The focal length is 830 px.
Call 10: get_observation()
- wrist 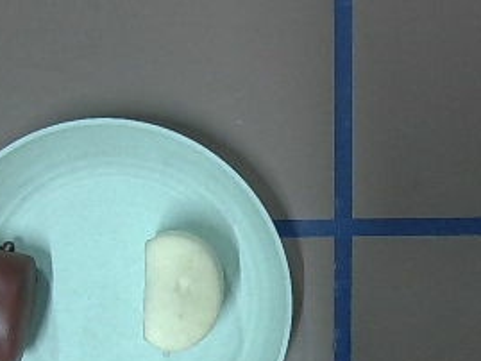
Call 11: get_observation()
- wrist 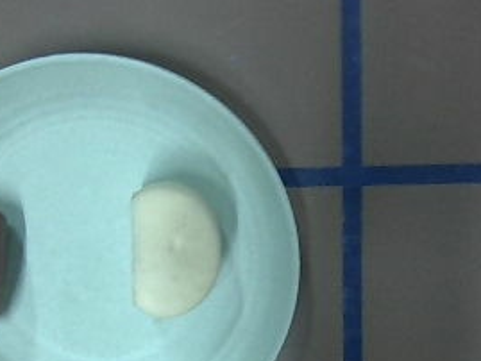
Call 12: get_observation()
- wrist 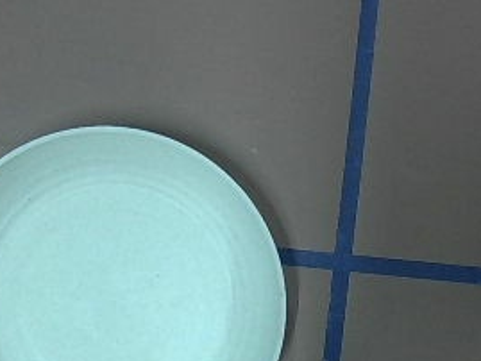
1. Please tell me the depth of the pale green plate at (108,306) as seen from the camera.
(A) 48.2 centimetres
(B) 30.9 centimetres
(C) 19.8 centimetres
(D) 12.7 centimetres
A
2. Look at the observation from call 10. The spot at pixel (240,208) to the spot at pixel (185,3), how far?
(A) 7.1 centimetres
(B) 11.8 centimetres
B
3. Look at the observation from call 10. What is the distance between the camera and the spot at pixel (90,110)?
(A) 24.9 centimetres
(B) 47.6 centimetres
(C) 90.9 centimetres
B
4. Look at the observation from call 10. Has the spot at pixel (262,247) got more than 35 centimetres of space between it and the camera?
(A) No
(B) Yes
B
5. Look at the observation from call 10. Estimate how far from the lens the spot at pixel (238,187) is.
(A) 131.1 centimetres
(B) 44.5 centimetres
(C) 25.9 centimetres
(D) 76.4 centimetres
B
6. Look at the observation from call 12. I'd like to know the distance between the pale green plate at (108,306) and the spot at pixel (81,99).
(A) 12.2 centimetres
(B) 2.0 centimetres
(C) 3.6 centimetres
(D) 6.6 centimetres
A
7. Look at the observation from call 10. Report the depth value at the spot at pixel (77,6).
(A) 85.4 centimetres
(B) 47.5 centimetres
B
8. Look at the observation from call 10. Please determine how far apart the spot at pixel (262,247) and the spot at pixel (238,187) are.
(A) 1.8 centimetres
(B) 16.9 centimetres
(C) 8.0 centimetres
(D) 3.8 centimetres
D
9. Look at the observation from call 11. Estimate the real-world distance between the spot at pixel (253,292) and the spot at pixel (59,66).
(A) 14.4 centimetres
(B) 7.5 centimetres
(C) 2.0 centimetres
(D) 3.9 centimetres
A
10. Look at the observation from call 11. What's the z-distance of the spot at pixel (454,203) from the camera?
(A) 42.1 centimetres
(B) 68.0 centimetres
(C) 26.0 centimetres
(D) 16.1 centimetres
A
